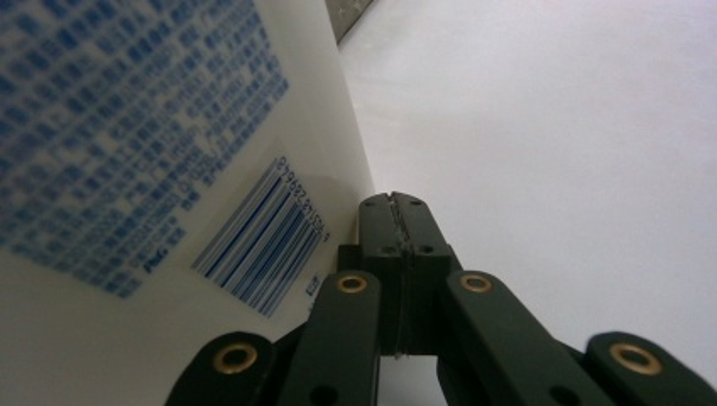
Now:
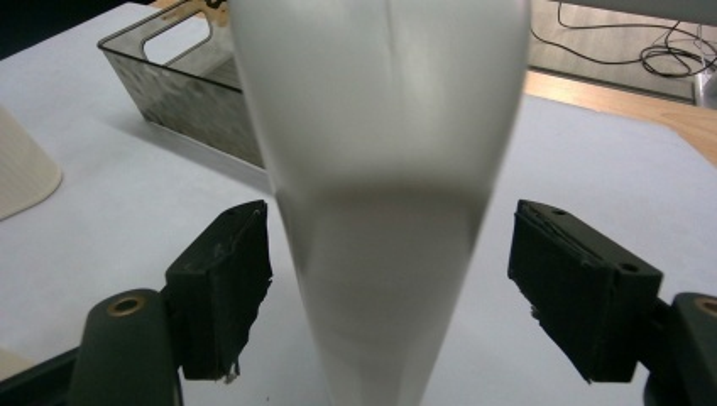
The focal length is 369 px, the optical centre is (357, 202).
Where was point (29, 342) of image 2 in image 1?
out of view
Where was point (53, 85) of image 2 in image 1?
out of view
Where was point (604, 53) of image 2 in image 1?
out of view
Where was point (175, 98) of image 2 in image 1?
out of view
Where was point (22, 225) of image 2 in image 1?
out of view
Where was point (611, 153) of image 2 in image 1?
out of view
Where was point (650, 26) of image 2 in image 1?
out of view
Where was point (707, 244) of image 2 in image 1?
out of view
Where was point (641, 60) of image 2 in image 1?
out of view
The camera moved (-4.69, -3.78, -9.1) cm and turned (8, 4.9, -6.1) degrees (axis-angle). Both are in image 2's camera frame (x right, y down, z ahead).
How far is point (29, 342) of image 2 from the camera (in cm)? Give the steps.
Same point in image 1: out of view, so can't triangulate
Depth ≈ 22.0 cm
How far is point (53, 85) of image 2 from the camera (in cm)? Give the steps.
Same point in image 1: out of view, so can't triangulate
Depth ≈ 40.6 cm
